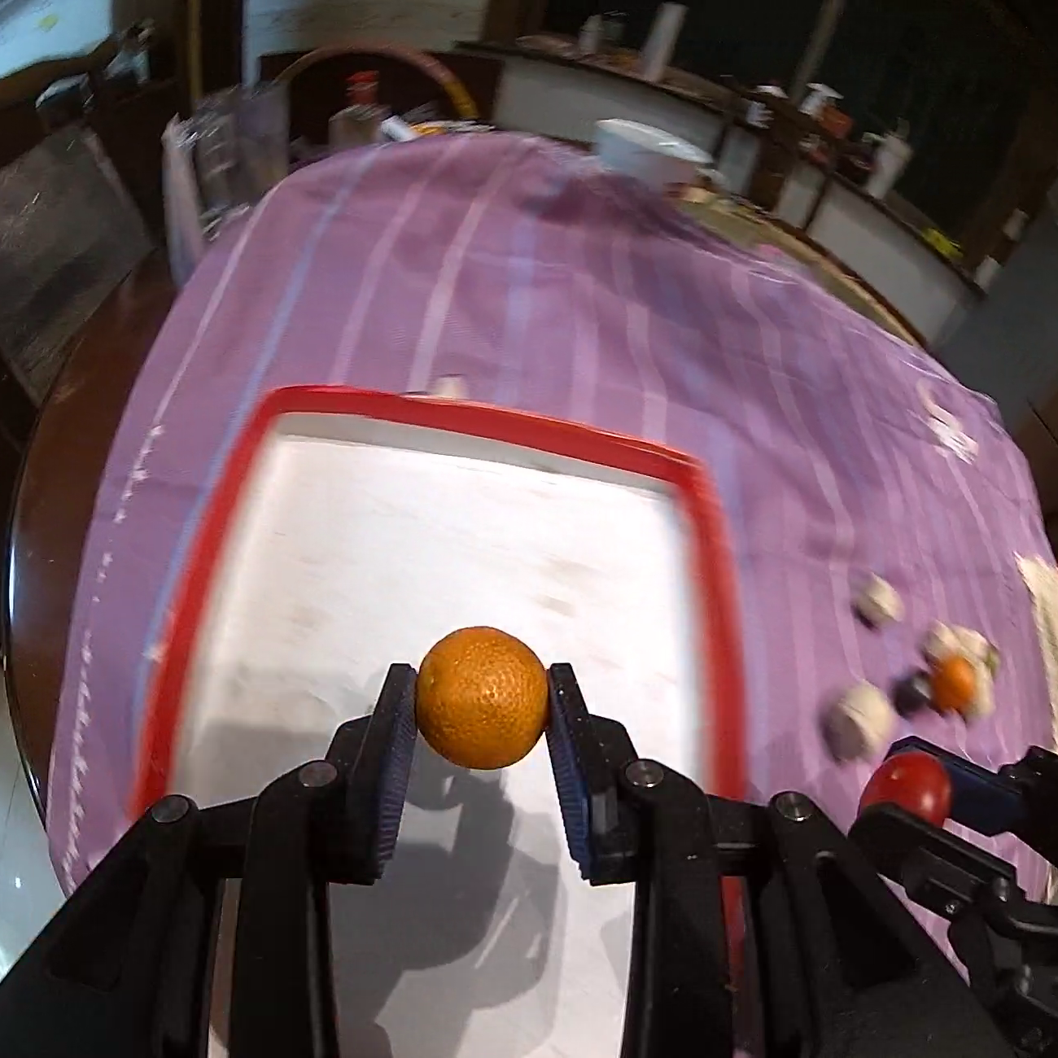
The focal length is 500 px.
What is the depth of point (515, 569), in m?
0.206
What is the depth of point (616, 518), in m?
0.227
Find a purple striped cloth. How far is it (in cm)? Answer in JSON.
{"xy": [499, 262], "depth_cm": 27.8}
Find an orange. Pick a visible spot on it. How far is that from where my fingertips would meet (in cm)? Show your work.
Where the fingertips would meet: at (480, 678), depth ≈ 13.1 cm
Orange: at (481, 684), depth ≈ 10.6 cm
Forward = object depth - fingertip depth = 10.6 - 13.1 = -2.5 cm
Right of the fingertips ≈ 0.0 cm
Down from the fingertips ≈ -0.5 cm
Total distance = sqrt(forward^2 + right^2 + down^2) = sqrt((-2.5)^2 + 0.0^2 + (-0.5)^2) = 2.5 cm
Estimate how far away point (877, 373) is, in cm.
37.9
